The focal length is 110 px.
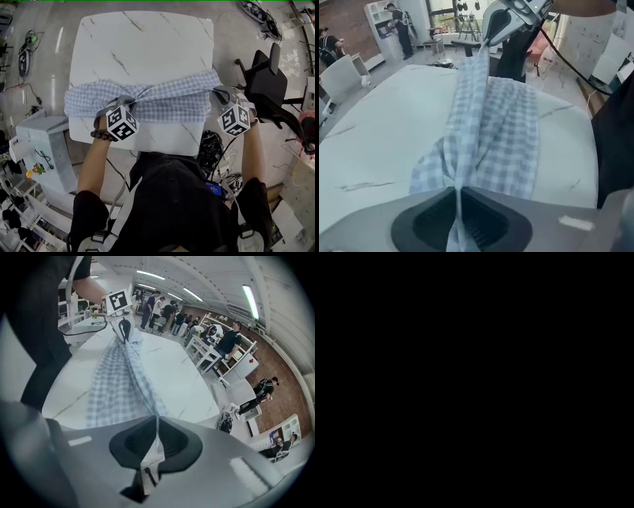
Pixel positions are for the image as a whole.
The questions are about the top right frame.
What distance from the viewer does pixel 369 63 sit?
7.102 ft

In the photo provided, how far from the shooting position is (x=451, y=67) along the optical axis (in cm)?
188.6

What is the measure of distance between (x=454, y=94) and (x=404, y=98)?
0.14 meters

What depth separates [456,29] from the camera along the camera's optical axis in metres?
2.63

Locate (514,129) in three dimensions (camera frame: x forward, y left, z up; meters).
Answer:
(0.221, -0.075, -0.007)

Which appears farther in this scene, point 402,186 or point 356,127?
point 356,127

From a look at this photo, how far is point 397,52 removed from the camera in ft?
8.05

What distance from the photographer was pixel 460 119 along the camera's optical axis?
22.2 cm

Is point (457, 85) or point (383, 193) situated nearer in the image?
point (383, 193)

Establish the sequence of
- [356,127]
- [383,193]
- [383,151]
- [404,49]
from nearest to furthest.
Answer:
[383,193] → [383,151] → [356,127] → [404,49]

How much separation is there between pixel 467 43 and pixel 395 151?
806 mm

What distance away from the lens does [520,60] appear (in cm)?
72.4

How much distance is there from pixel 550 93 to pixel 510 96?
1.82 meters

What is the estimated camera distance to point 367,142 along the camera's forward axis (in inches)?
6.97

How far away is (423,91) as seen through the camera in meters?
0.29

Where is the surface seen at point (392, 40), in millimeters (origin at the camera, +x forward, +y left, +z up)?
(2163, 2233, 2512)

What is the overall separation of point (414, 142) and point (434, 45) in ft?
9.91

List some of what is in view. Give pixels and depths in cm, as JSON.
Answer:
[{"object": "cloth", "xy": [495, 124], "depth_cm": 21.9}]
